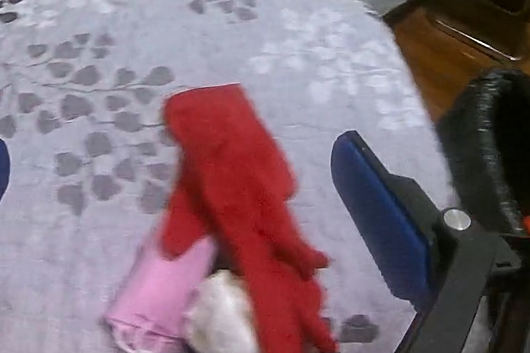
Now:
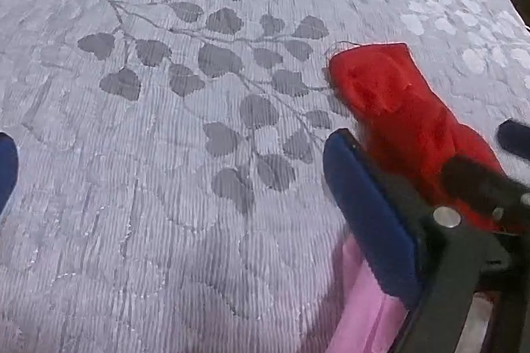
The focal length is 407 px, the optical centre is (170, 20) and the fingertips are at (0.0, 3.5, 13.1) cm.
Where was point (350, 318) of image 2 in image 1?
[129, 290]
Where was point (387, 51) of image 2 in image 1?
[217, 92]
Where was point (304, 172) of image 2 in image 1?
[127, 188]
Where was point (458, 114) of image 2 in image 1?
[284, 143]
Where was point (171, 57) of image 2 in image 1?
[41, 106]
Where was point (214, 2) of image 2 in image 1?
[83, 60]
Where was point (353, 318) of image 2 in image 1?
[131, 290]
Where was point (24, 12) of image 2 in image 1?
out of view
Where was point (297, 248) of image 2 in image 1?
[112, 241]
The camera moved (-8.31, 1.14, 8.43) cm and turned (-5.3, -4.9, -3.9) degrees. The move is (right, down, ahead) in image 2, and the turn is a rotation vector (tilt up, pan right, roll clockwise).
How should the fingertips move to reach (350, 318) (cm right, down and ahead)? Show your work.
Match in image 1: (129, 290)
Lens distortion: too large to triangulate
Estimated depth ≈ 11.4 cm
Right of the camera ≈ 7.0 cm
Down from the camera ≈ 11.6 cm
Offset = (right, down, depth) - fingertips = (7.0, 11.6, 11.4) - (0.0, 3.5, 13.1) = (7.0, 8.1, -1.7) cm
Between the fingers? no
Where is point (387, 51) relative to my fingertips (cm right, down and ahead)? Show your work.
Match in image 1: (217, 92)
Lens distortion: too large to triangulate
Estimated depth ≈ 24.9 cm
Right of the camera ≈ 14.8 cm
Down from the camera ≈ 2.1 cm
Offset = (right, down, depth) - fingertips = (14.8, 2.1, 24.9) - (0.0, 3.5, 13.1) = (14.8, -1.4, 11.8) cm
Between the fingers? no
